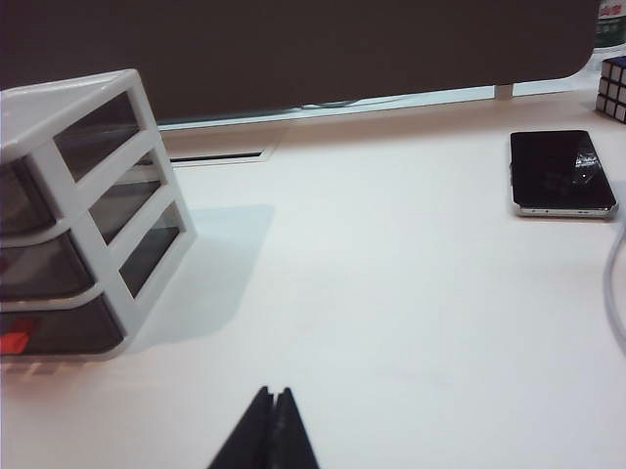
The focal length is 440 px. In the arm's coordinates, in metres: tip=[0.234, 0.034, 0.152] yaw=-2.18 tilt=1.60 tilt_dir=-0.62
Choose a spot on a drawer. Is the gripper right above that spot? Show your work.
Drawer: at (79, 216)
Going straight down, the gripper lands: below the picture
Offset right in the picture ≈ -0.148 m
Offset up in the picture ≈ 0.179 m
Picture right, in the arm's axes = (cos(yaw), sin(yaw)) = (cos(-2.18), sin(-2.18)) = (-0.572, -0.820)
Picture up, in the arm's axes = (-sin(yaw), cos(yaw)) = (0.820, -0.572)
Move = offset right × picture right + offset up × picture up = -0.148 × (-0.572, -0.820) + 0.179 × (0.820, -0.572) = (0.231, 0.019) m
Target = tip + move = (0.234, 0.034) + (0.231, 0.019) = (0.465, 0.053) m
Distance to move = √(0.231² + 0.019²) = 0.232 m
Lined up (within 0.02 m)? 0.232 ≥ 0.02, so no
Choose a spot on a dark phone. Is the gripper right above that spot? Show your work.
Dark phone: at (559, 173)
Going straight down, the gripper lands: below the picture
Offset right in the picture ≈ 0.211 m
Offset up in the picture ≈ 0.324 m
Picture right, in the arm's axes = (cos(yaw), sin(yaw)) = (cos(-2.18), sin(-2.18)) = (-0.572, -0.820)
Picture up, in the arm's axes = (-sin(yaw), cos(yaw)) = (0.820, -0.572)
Move = offset right × picture right + offset up × picture up = 0.211 × (-0.572, -0.820) + 0.324 × (0.820, -0.572) = (0.145, -0.358) m
Target = tip + move = (0.234, 0.034) + (0.145, -0.358) = (0.379, -0.324) m
Distance to move = √(0.145² + (-0.358)²) = 0.386 m
Lined up (within 0.02 m)? 0.386 ≥ 0.02, so no
